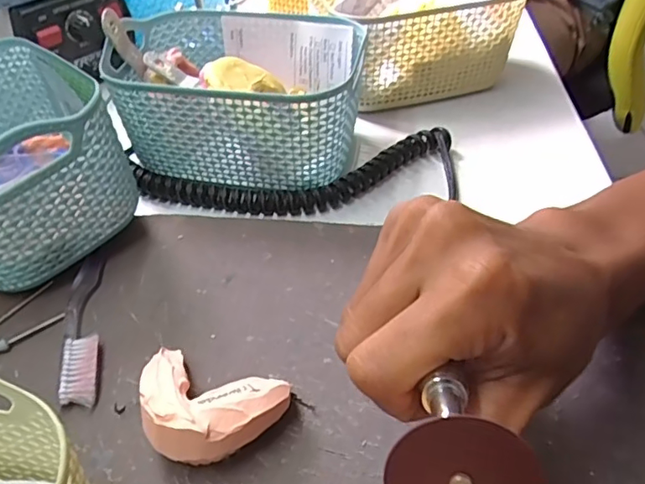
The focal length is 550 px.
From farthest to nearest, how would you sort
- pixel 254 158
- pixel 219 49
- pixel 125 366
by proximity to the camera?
pixel 219 49
pixel 254 158
pixel 125 366

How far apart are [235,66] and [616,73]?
3.365ft

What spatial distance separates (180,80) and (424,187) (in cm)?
18.6

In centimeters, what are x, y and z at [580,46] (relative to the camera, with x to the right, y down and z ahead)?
(53.3, -40.5, 115.7)

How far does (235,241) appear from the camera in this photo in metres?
0.34

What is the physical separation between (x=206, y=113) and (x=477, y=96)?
0.25 meters

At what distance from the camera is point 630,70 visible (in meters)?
1.12

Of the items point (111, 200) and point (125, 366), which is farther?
point (111, 200)

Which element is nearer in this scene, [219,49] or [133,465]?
[133,465]

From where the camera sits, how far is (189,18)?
41.1 cm

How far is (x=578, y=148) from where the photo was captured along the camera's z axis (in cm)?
41.4

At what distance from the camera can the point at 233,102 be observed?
1.053ft

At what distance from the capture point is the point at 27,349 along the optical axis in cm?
28.3

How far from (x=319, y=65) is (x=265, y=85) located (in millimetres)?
53

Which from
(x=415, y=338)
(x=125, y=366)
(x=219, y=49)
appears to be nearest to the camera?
(x=415, y=338)

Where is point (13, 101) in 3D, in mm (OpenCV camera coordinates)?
(-227, -103, 389)

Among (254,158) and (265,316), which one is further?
(254,158)

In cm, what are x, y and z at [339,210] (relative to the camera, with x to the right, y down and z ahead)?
(1.1, -2.1, 36.7)

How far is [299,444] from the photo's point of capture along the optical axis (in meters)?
0.25

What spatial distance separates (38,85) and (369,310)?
32.3 cm

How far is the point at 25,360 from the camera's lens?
0.918 feet

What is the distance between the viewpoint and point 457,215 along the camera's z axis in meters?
0.18

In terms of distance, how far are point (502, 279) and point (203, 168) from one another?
25.3 cm
